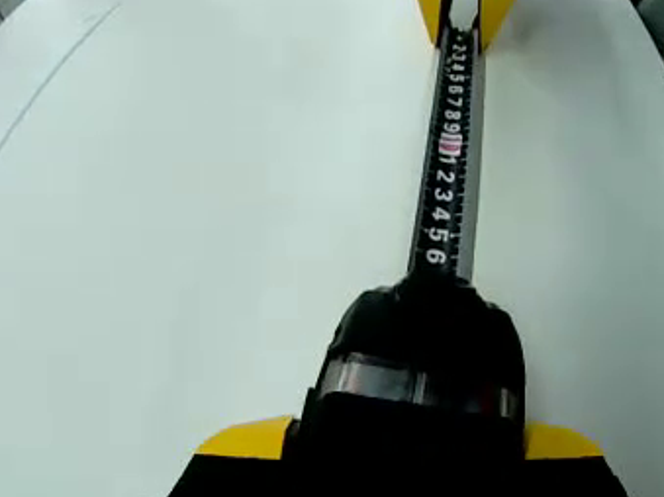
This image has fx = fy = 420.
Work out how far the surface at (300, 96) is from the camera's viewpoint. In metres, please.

0.243 metres

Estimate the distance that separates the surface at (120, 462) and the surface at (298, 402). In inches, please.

3.7 inches

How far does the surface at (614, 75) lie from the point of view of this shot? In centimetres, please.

21.0 centimetres

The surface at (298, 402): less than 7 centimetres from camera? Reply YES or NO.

NO

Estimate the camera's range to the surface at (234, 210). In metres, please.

0.209 metres

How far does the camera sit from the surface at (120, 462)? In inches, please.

6.1 inches

